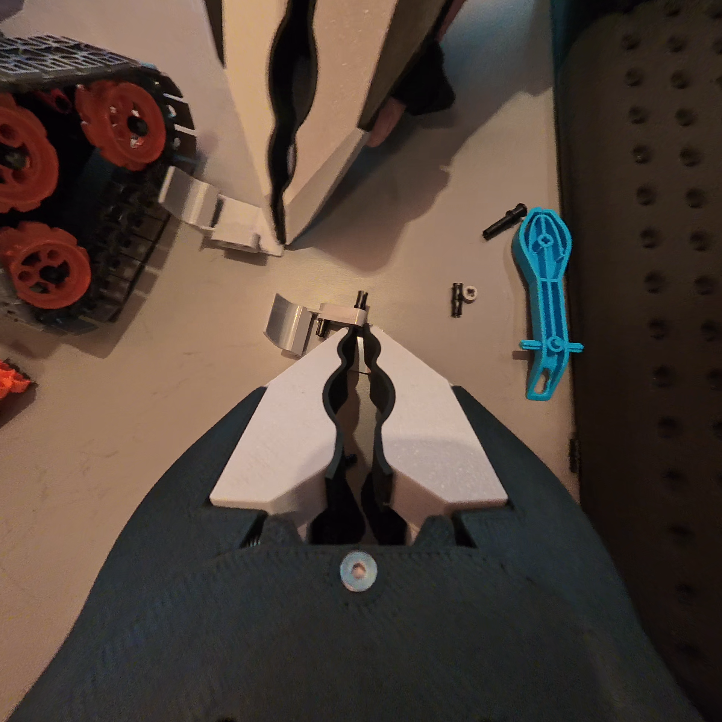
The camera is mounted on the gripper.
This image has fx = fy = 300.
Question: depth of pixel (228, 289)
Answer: About 15.9 cm.

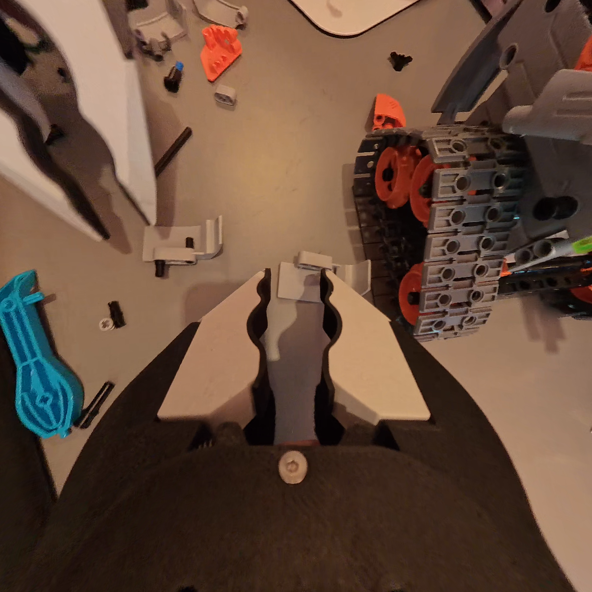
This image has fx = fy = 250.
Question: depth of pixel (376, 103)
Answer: About 18.4 cm.

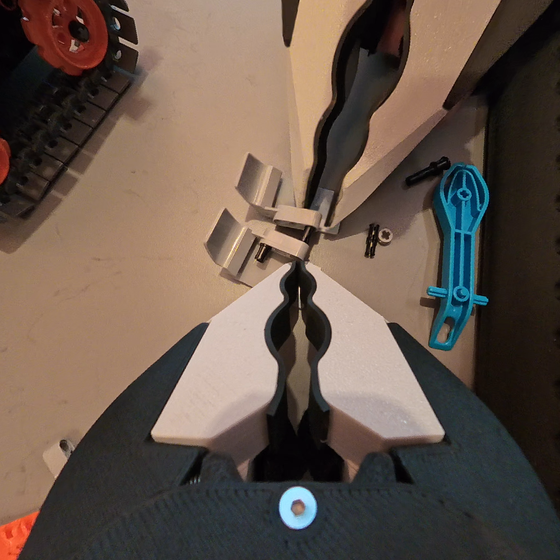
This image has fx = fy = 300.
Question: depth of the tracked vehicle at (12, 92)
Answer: About 17.6 cm.

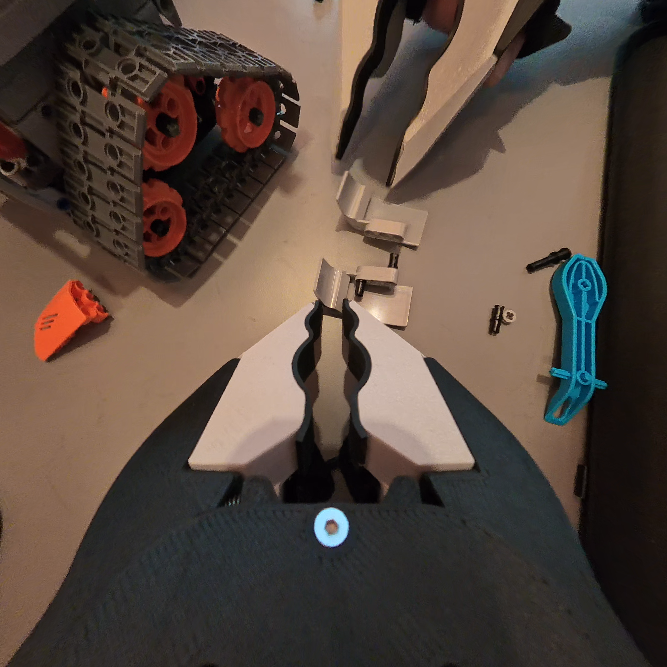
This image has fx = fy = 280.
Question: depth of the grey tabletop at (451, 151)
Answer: About 18.1 cm.

